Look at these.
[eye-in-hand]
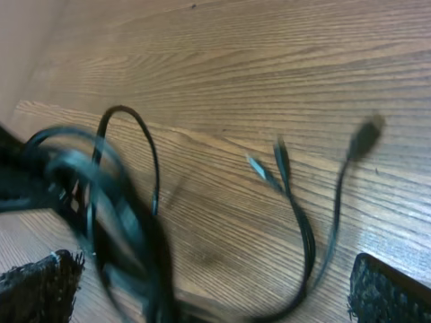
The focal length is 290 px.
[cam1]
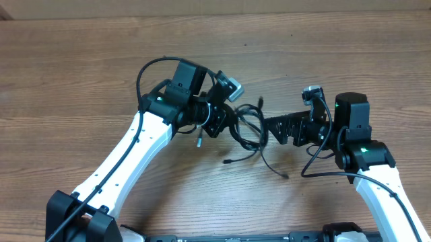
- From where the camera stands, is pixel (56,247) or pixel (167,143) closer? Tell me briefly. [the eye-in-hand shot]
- Depth-wise, of pixel (56,247) and pixel (167,143), the nearer is pixel (167,143).
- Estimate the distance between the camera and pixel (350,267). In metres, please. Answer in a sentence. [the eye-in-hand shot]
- The distance between the camera and pixel (350,267) comes out to 0.227 m.
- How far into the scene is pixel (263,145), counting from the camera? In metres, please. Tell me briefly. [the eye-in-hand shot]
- The depth of pixel (263,145) is 0.309 m.
